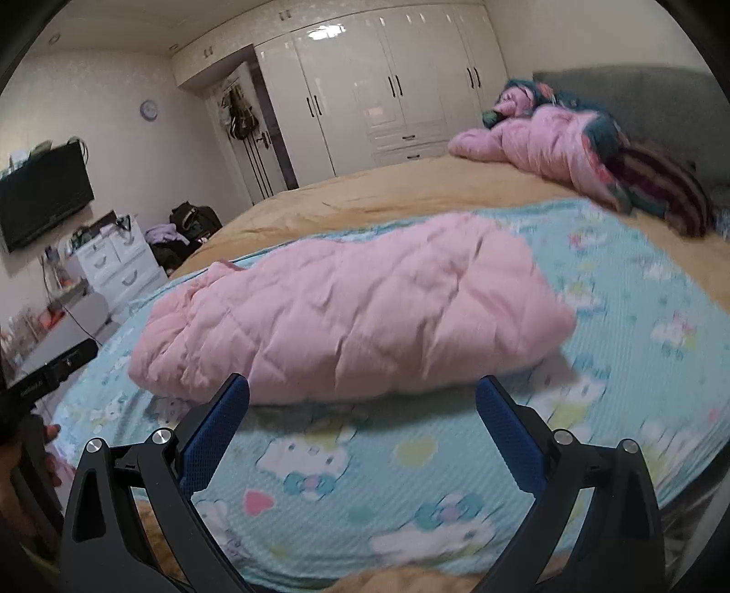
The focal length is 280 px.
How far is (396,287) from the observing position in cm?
26.7

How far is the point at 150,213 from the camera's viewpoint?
1.785 metres

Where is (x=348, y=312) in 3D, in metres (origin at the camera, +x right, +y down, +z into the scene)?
(-0.014, 0.012, 0.264)

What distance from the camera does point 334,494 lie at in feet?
0.658

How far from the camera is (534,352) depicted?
0.215 meters

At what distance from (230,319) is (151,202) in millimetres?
2405

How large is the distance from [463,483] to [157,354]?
39.4cm

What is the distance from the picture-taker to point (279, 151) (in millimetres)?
2586

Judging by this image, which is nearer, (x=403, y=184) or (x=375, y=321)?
(x=375, y=321)

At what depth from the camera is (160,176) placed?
6.230 feet

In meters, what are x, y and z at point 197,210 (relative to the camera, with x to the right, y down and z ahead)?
(-1.460, -0.784, 2.070)

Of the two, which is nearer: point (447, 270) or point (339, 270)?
point (447, 270)

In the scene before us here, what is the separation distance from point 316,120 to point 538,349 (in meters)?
2.801

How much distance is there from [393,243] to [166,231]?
197.5 cm

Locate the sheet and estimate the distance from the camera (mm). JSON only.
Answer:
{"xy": [410, 479], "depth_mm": 198}

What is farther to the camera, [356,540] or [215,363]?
[215,363]

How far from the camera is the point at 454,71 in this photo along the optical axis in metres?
1.917

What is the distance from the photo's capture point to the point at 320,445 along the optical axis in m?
0.248
